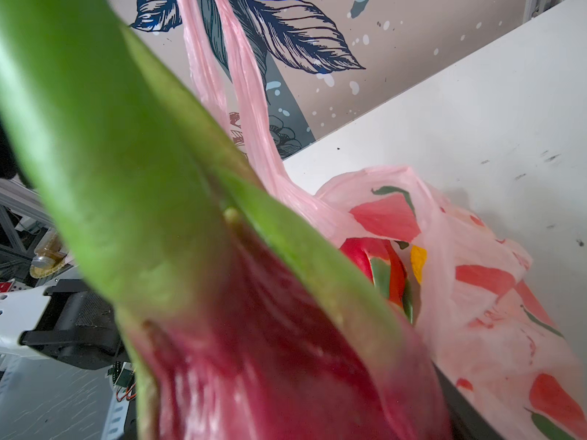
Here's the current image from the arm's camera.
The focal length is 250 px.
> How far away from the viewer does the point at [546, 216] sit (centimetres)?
23.2
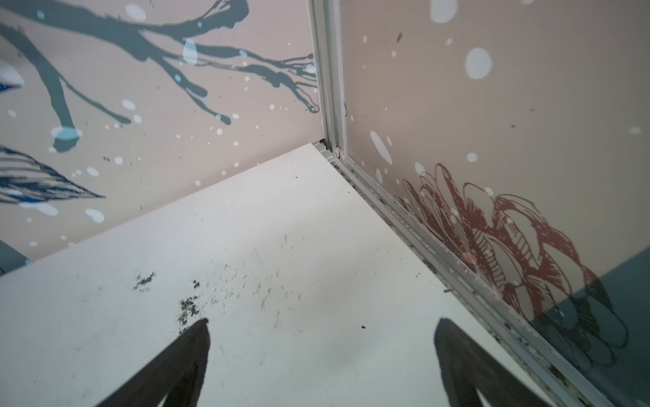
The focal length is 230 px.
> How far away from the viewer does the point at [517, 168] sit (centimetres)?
20.5
